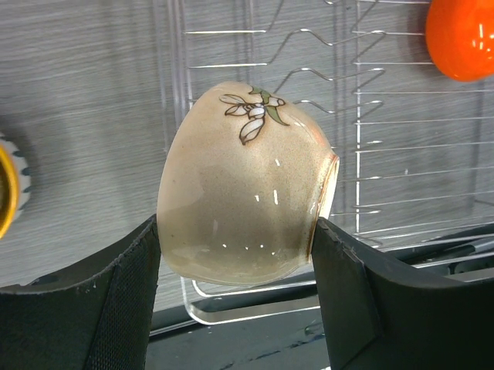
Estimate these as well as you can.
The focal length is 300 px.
Input: Is the yellow bowl at 6,193 nearer the camera than the cream bowl at 243,204, or is it the reverse?
Output: the cream bowl
